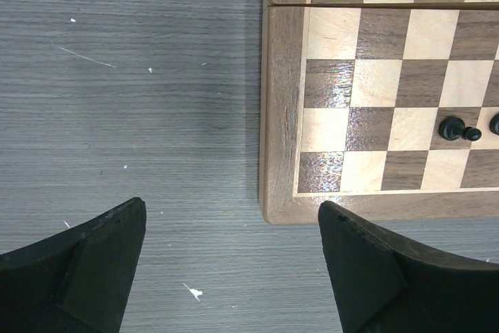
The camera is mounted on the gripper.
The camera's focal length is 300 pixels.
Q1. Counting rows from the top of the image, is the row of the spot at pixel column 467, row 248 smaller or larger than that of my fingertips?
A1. Larger

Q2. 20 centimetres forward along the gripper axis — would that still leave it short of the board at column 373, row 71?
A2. No

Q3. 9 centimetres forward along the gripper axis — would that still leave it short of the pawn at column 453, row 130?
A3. No

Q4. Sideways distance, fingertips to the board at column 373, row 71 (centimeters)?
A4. Right: 8.9 centimetres

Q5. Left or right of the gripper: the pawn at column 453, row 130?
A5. Right

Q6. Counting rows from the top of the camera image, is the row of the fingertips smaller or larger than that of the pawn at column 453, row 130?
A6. Larger

